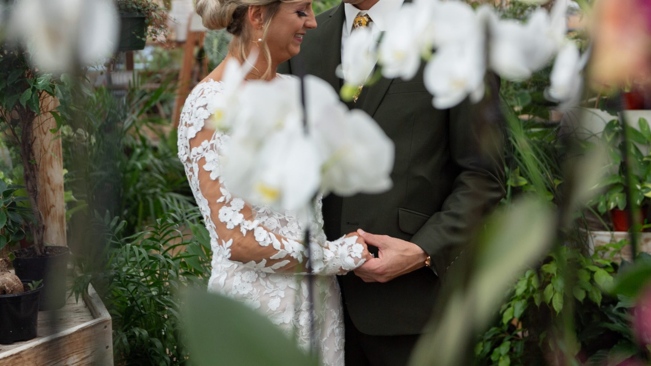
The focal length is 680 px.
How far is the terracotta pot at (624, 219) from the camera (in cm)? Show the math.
Edge pixels: (610, 215), (646, 212)
Real size ≈ 12.3 cm
Size in the image = √((646 − 610)² + (215 − 212)²) = 36 px
Distance from the camera = focal length × real size / size in the image = 680 × 12.3 / 36 = 232.3 cm
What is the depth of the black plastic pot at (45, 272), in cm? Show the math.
Edge pixels: (46, 245), (46, 310)
Real size ≈ 20.6 cm
Size in the image = 310 − 245 = 65 px
Distance from the camera = focal length × real size / size in the image = 680 × 20.6 / 65 = 215.5 cm
